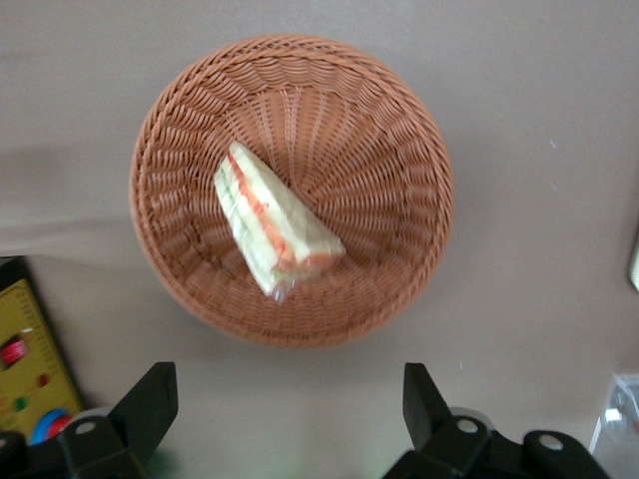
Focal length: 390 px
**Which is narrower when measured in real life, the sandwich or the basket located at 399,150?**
The sandwich.

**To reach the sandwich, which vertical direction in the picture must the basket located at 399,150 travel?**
Down.

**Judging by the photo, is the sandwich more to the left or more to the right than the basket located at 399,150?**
Left.

